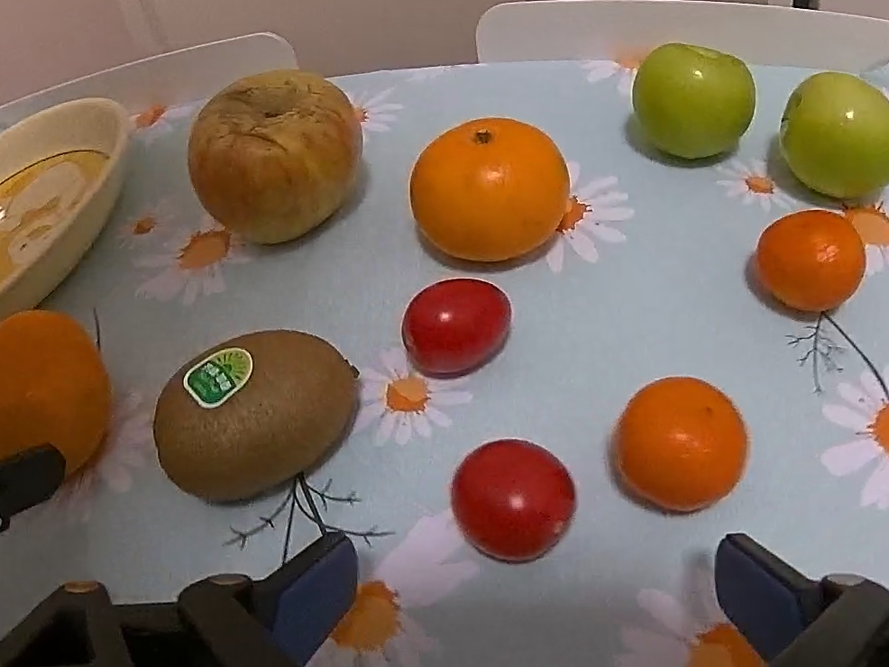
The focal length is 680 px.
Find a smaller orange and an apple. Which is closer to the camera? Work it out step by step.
Smaller orange: pixel (680, 442), depth ≈ 16.8 cm
Apple: pixel (694, 95), depth ≈ 24.8 cm
Compare the depths: 16.8 < 24.8
Closer: smaller orange
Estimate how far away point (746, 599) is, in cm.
12.0
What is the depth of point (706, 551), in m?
0.178
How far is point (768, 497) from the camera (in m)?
0.186
